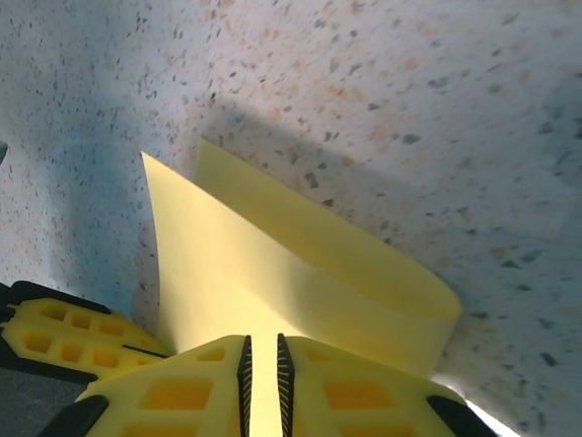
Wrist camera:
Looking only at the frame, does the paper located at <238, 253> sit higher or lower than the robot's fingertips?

The paper located at <238, 253> is higher in the frame.

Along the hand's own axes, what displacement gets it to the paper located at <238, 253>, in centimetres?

Roughly 0.8 centimeters to the left, 0.2 centimeters up and 3.9 centimeters forward.

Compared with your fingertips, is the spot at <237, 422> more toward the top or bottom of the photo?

The spot at <237, 422> is closer to the bottom edge than the fingertips.

